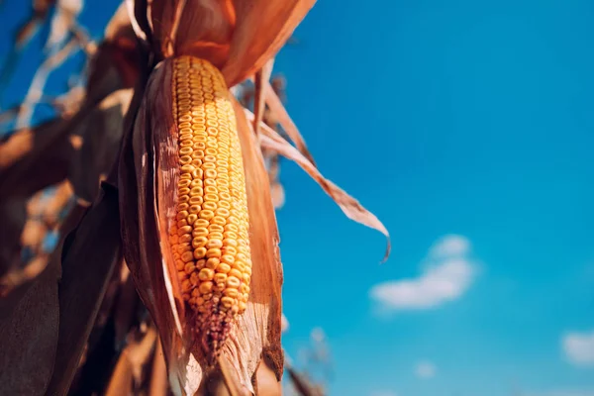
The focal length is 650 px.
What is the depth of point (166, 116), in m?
0.455
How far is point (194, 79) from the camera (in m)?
0.488
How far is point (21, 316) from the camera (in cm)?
39.7
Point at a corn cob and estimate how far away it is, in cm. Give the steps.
Pixel: (208, 202)
Edges: (199, 59), (217, 353)
Span in the image = √((217 - 199)² + (353 - 59)²) = 295 px
True span ≈ 18.0 cm
Distance = focal length · true span / span in the image = 650 · 18.0 / 295 = 39.7 cm
